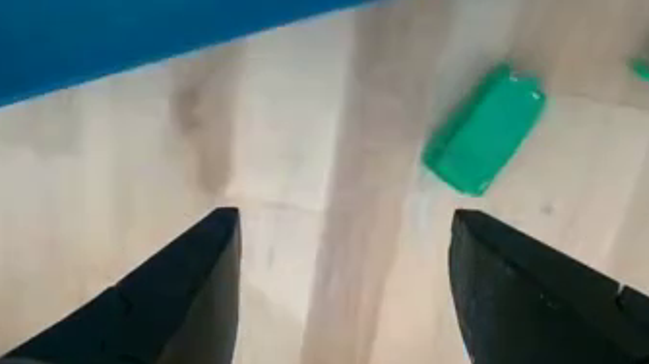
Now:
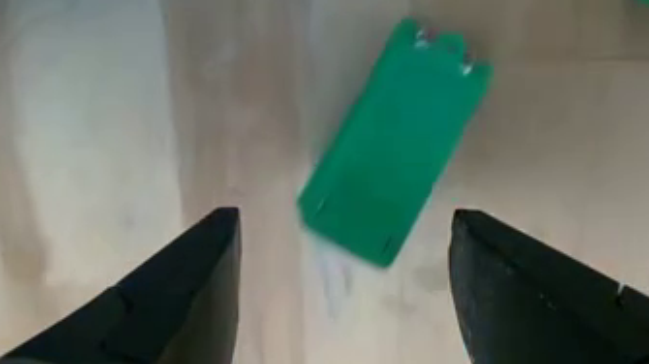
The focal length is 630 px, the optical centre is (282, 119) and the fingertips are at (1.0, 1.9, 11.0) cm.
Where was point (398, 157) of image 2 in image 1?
[492, 135]
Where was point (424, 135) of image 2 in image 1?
[507, 128]
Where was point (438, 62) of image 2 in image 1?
[521, 90]
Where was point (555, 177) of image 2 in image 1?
[575, 166]
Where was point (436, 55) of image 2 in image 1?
[521, 86]
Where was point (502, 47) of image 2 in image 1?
[556, 86]
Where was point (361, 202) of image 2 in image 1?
[464, 156]
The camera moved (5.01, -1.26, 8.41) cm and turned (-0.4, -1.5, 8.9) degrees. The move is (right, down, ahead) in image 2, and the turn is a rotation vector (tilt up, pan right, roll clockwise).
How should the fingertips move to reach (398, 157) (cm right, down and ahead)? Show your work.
Match in image 1: (492, 135)
Lens distortion: small
With the camera's turn undone = (492, 135) rotated by (0.4, 1.5, -8.9) degrees = (510, 96)
Disparity in x = 510 - 398 = 112 px
Pixels from centre = 510 - 282 = 228 px
Depth = (focal length * move right - pixels from centre * move ahead) / disparity = (630 * 5.01 - 228 * 8.41) / 112 = (3156.3 - 1917.48) / 112 = 1238.82 / 112 = 11.1 cm
Right of the camera = (x - centre x) * depth / focal length = (398 - 282) * 11.1 / 630 = 2.0 cm
Down from the camera = (y - centre y) * depth / focal length = (157 - 119) * 11.1 / 630 = 0.7 cm
From the fingertips = (right, down, depth) - fingertips = (2.0, 0.7, 11.1) - (1.0, 1.9, 11.0) = (1.0, -1.2, 0.1) cm
Would the fingertips close on that exact spot? maybe
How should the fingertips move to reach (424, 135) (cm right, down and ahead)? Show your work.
Match in image 1: (507, 128)
Lens distortion: small
With the camera's turn undone = (507, 128) rotated by (0.4, 1.5, -8.9) degrees = (524, 87)
Disparity in x = 524 - 424 = 100 px
Pixels from centre = 524 - 282 = 242 px
Depth = (focal length * move right - pixels from centre * move ahead) / disparity = (630 * 5.01 - 242 * 8.41) / 100 = (3156.3 - 2035.22) / 100 = 1121.08 / 100 = 11.2 cm
Right of the camera = (x - centre x) * depth / focal length = (424 - 282) * 11.2 / 630 = 2.5 cm
Down from the camera = (y - centre y) * depth / focal length = (135 - 119) * 11.2 / 630 = 0.3 cm
From the fingertips = (right, down, depth) - fingertips = (2.5, 0.3, 11.2) - (1.0, 1.9, 11.0) = (1.5, -1.6, 0.2) cm
Would the fingertips close on that exact spot? maybe
